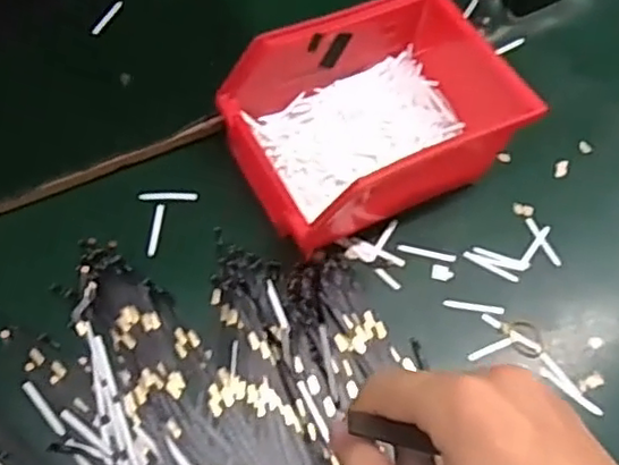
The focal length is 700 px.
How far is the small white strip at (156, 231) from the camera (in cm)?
38.7
